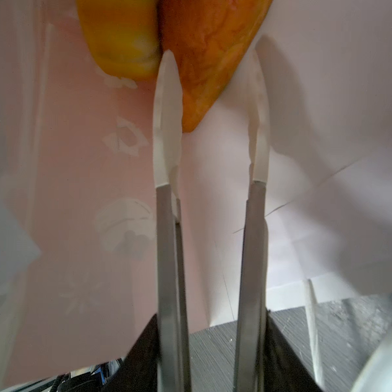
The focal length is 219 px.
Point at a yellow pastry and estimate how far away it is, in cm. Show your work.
Location: (119, 37)
Edge pixels: (85, 40), (158, 40)
Span in pixels = 158 - 85 = 73 px
Actual span ≈ 4.4 cm
Distance = focal length * actual span / span in pixels = 219 * 4.4 / 73 = 13.2 cm
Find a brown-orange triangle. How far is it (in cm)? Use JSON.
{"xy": [207, 33], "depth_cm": 12.4}
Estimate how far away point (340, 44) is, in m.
0.098
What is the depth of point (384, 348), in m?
0.098
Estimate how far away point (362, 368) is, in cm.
11.0
